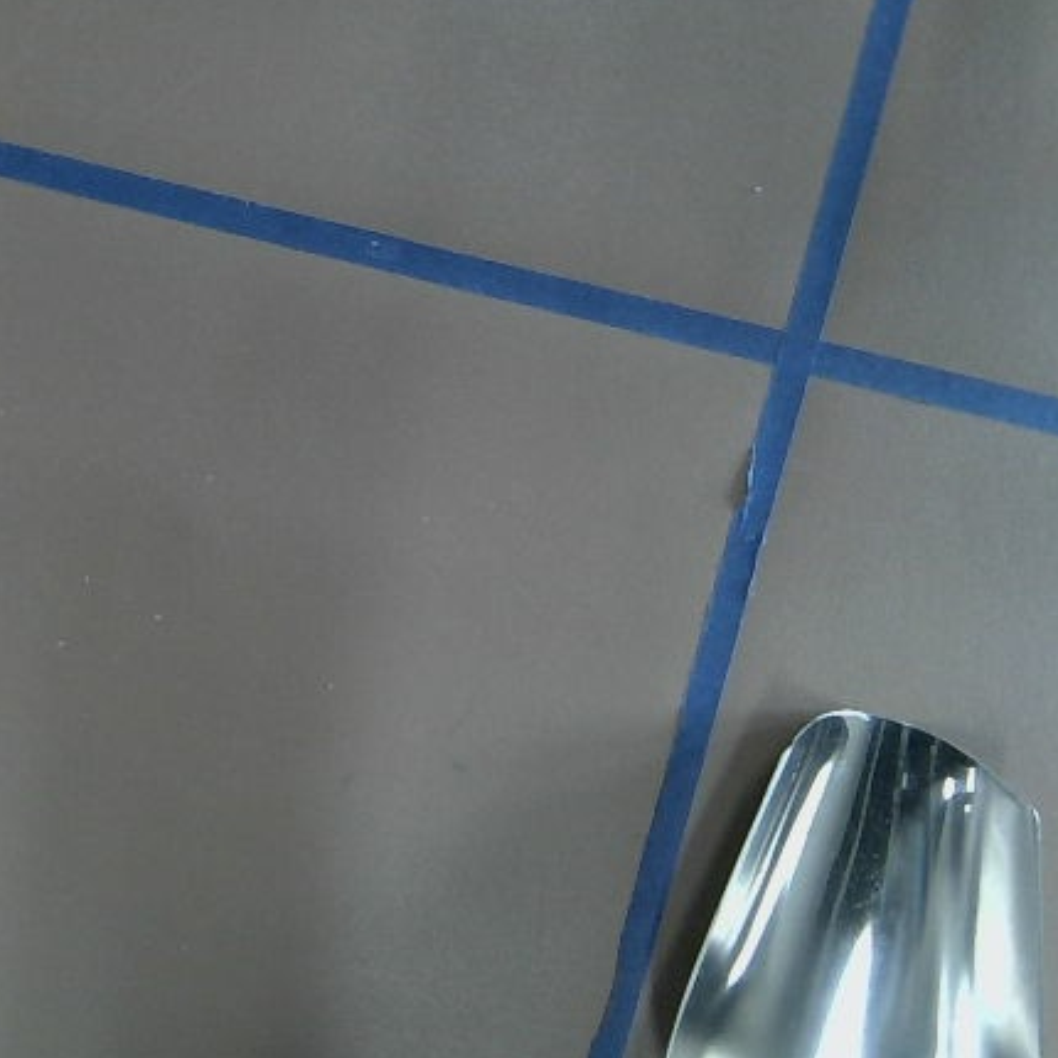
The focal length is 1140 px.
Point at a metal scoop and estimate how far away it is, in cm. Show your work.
Position in the image: (855, 953)
Opposite edges: (707, 928), (1039, 928)
Span in the image = 1039 − 707 = 332 px
Physical span ≈ 9.1 cm
Depth = focal length × physical span / span in the image = 1140 × 9.1 / 332 = 31.2 cm
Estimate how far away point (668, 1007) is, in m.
0.331
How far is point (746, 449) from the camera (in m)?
0.323
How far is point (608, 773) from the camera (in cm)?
32.9
